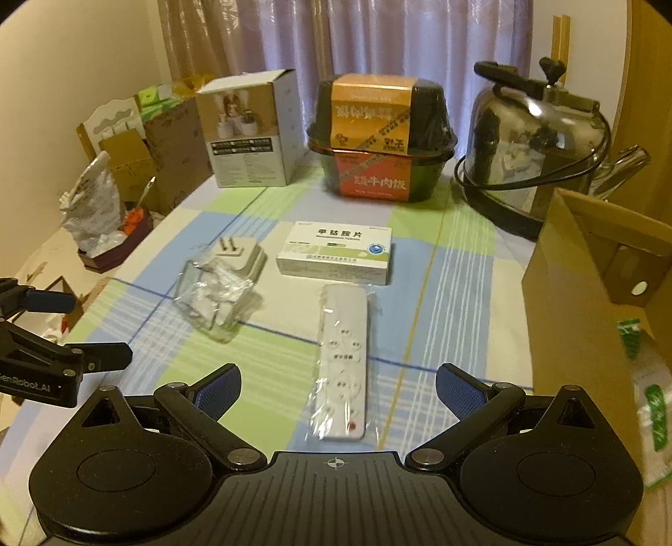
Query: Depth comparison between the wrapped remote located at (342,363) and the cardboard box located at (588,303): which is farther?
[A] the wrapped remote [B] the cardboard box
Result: A
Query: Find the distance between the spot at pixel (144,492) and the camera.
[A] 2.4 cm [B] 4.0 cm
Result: B
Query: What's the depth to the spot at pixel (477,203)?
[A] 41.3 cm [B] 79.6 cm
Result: A
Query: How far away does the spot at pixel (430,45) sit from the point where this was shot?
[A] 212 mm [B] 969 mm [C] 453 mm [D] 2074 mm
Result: B
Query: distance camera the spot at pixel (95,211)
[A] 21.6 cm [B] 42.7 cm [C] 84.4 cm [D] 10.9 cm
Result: C
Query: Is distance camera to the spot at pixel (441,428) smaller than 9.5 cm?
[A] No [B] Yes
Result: A
